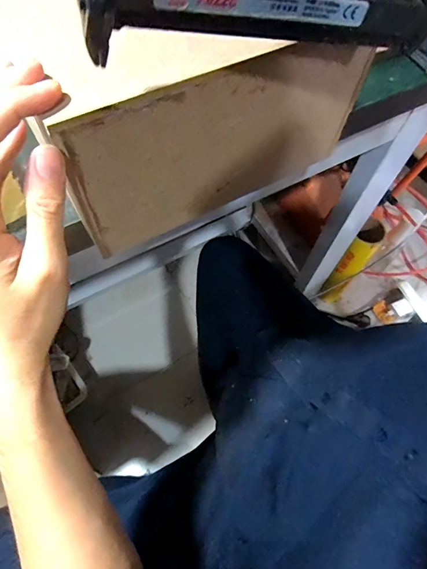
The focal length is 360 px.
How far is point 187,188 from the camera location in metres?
0.266

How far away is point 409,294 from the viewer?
1073 millimetres

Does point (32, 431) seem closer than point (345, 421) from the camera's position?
Yes

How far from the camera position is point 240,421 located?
0.477 metres

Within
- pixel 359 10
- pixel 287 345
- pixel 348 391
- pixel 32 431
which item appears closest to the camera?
pixel 359 10

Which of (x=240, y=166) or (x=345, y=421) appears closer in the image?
(x=240, y=166)

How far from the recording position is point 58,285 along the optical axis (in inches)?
7.59

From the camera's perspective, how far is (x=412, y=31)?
0.185 m

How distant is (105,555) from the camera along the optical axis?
0.814 feet

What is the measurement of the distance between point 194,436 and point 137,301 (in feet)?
1.273

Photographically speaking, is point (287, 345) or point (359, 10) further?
point (287, 345)

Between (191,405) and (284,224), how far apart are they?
1.807 ft

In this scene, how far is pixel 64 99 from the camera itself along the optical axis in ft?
0.588

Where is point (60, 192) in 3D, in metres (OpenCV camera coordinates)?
(-0.078, -0.047, 0.187)

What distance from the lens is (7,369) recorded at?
0.669ft

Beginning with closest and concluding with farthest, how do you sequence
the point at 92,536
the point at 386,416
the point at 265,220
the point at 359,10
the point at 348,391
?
the point at 359,10 < the point at 92,536 < the point at 386,416 < the point at 348,391 < the point at 265,220

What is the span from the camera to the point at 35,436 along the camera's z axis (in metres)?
0.215

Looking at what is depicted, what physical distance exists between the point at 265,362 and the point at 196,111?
0.399 meters

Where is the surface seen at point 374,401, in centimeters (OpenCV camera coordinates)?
(16.0, 11.6, 36.1)

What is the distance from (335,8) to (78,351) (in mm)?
976

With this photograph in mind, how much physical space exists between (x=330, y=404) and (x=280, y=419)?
0.077m

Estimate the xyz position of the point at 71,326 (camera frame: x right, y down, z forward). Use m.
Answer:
(-0.389, 0.115, 0.996)

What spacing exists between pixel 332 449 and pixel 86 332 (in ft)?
2.601
